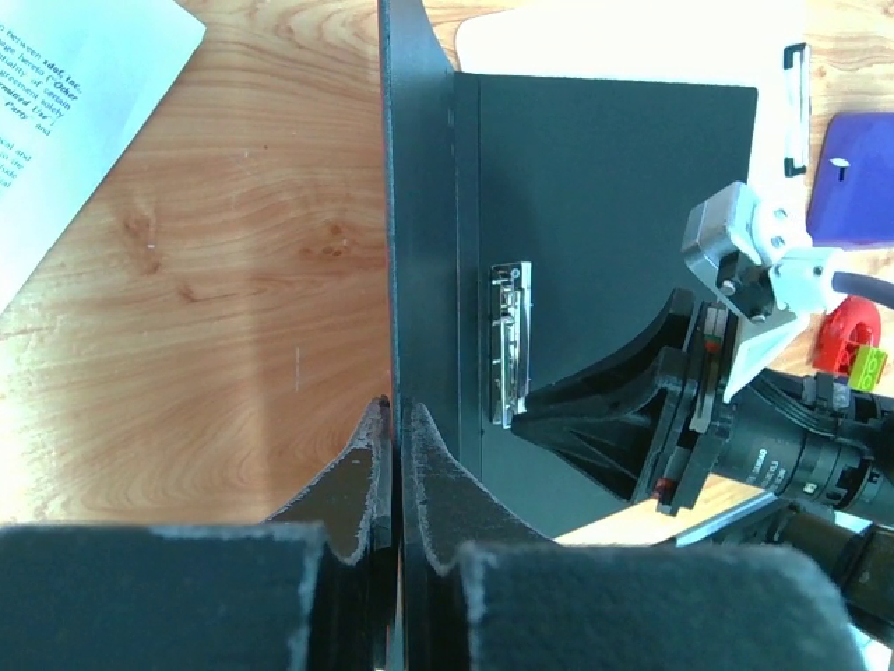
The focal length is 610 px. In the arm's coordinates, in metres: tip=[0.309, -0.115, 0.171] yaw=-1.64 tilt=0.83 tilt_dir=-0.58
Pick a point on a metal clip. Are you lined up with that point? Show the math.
Metal clip: pixel (509, 273)
Spot straight below the gripper: (238, 318)
Gap right in the picture ≈ 0.149 m
Gap up in the picture ≈ 0.019 m
Picture right, in the arm's axes = (cos(yaw), sin(yaw)) = (cos(-1.64), sin(-1.64)) = (-0.069, -0.998)
Picture up, in the arm's axes = (-sin(yaw), cos(yaw)) = (0.998, -0.069)
Move = gap right · picture right + gap up · picture up = 0.149 · (-0.069, -0.998) + 0.019 · (0.998, -0.069) = (0.009, -0.150) m
New position = tip + move = (0.309, -0.115) + (0.009, -0.150) = (0.318, -0.265) m
Length of the move = √(0.009² + (-0.150)²) = 0.150 m
Lined up (within 0.02 m)? 0.150 ≥ 0.02, so no
